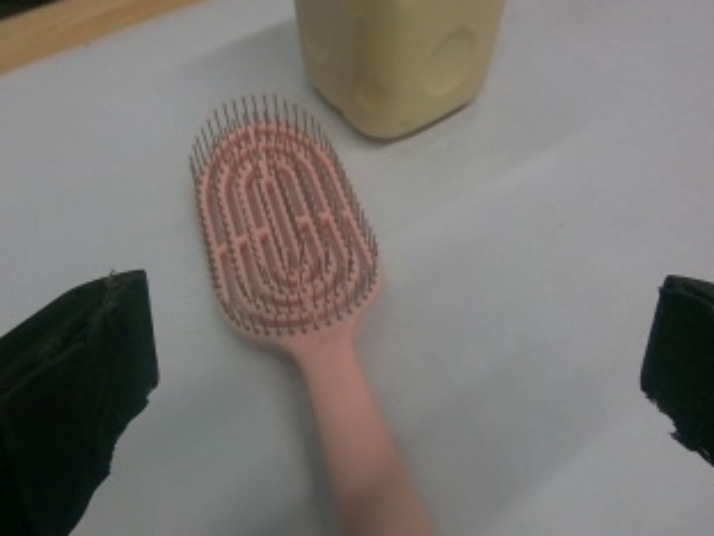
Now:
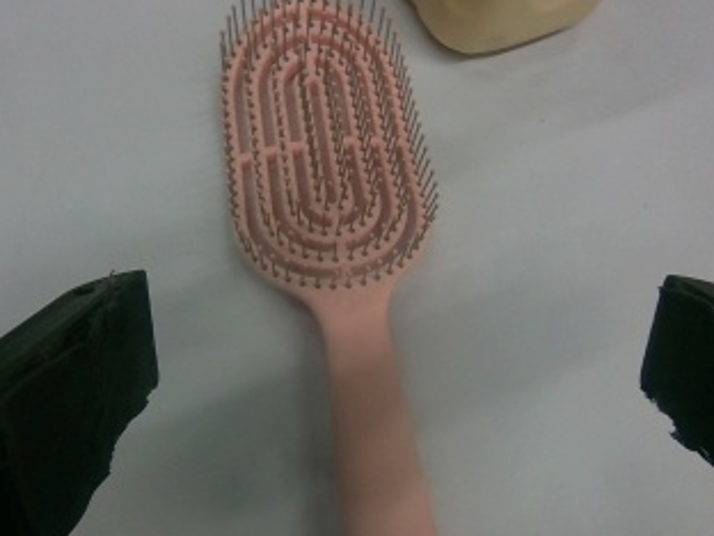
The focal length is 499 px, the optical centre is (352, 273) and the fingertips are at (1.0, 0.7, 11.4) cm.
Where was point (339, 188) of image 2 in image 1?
[300, 256]
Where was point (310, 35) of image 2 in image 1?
[259, 147]
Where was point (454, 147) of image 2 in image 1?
[390, 211]
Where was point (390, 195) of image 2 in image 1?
[342, 254]
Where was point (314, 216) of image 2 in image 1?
[282, 281]
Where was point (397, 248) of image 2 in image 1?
[353, 293]
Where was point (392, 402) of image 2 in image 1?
[367, 413]
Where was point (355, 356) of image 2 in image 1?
[330, 381]
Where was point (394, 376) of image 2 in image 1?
[368, 395]
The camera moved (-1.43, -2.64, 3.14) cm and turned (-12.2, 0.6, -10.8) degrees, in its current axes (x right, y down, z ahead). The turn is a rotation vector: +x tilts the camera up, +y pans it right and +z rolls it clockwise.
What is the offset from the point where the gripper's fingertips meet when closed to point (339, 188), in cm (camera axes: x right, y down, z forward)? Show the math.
In image 1: (300, 256)
Lens distortion: small
Corrected for the turn = (300, 256) rotated by (12.2, -0.6, 10.8) degrees = (307, 137)
Disparity in y = 137 - 188 = -51 px
Pixels from centre = 137 - 273 = -136 px
Depth = (focal length × move down - pixels from centre × move ahead) / disparity = (499 × (-2.64) - (-136) × 3.14) / (-51) = (-1317.36 - (-427.04)) / (-51) = -890.32 / (-51) = 17.5 cm
Right of the camera = (x - centre x) × depth / focal length = (339 - 352) × 17.5 / 499 = -0.5 cm
Down from the camera = (y - centre y) × depth / focal length = (188 - 273) × 17.5 / 499 = -3.0 cm
From the fingertips = (right, down, depth) - fingertips = (-0.5, -3.0, 17.5) - (1.0, 0.7, 11.4) = (-1.5, -3.7, 6.1) cm
Would closing now pinch that exact spot? no
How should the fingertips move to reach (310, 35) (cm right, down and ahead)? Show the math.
In image 1: (259, 147)
Lens distortion: small
Corrected for the turn = (259, 147) rotated by (12.2, -0.6, 10.8) degrees = (283, 8)
Disparity in x = 283 - 310 = -27 px
Pixels from centre = 283 - 352 = -69 px
Depth = (focal length × move right - pixels from centre × move ahead) / disparity = (499 × (-1.43) - (-69) × 3.14) / (-27) = (-713.57 - (-216.66)) / (-27) = -496.91 / (-27) = 18.4 cm
Right of the camera = (x - centre x) × depth / focal length = (310 - 352) × 18.4 / 499 = -1.5 cm
Down from the camera = (y - centre y) × depth / focal length = (35 - 273) × 18.4 / 499 = -8.8 cm
From the fingertips = (right, down, depth) - fingertips = (-1.5, -8.8, 18.4) - (1.0, 0.7, 11.4) = (-2.5, -9.5, 7.0) cm
Would closing now pinch that exact spot? no
